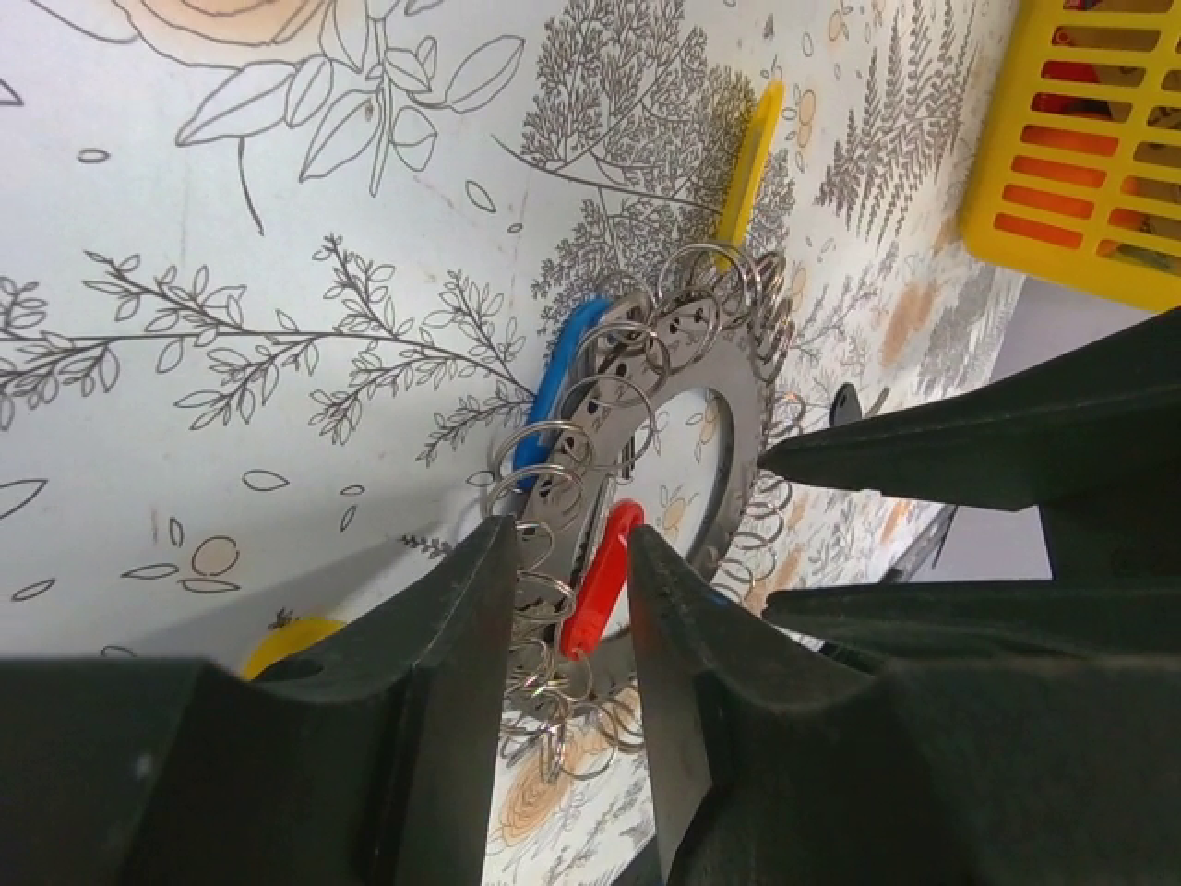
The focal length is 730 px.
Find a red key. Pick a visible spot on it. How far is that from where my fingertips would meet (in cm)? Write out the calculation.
Where the fingertips would meet: at (569, 537), depth ≈ 14.9 cm
Red key: at (604, 580), depth ≈ 20.7 cm
Ahead = object depth - fingertip depth = 20.7 - 14.9 = 5.8 cm
Right of the fingertips ≈ 0.9 cm
Down from the fingertips ≈ 1.9 cm
Distance = sqrt(ahead^2 + right^2 + down^2) = sqrt(5.8^2 + 0.9^2 + 1.9^2) = 6.2 cm
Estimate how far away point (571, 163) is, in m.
0.147
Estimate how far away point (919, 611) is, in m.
0.130
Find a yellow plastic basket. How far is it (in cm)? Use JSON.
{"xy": [1073, 202], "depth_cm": 35.7}
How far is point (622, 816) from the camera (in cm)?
30.9
